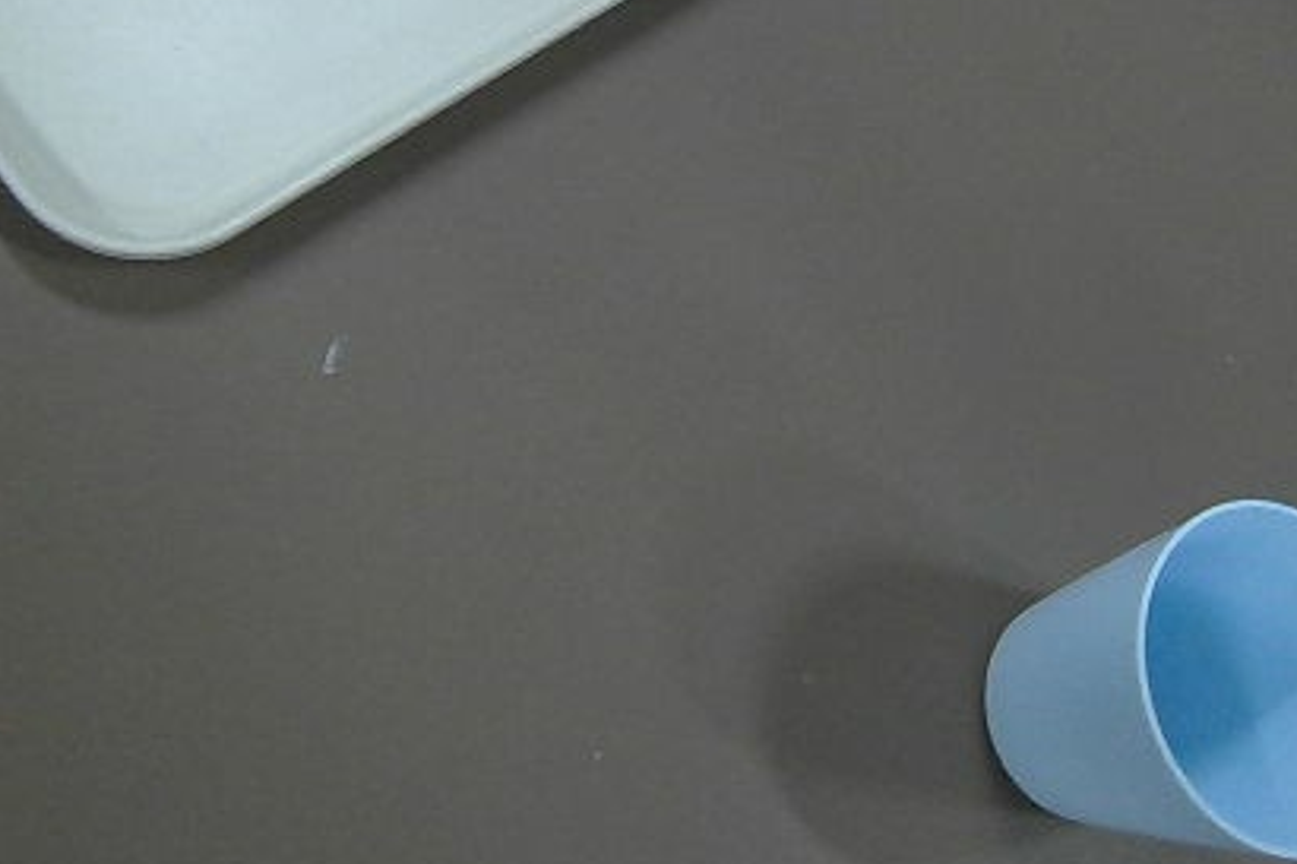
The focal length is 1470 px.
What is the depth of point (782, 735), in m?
0.363
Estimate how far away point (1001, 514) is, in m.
0.408
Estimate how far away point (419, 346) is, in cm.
36.5
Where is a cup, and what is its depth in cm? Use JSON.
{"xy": [1206, 691], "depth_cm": 38.2}
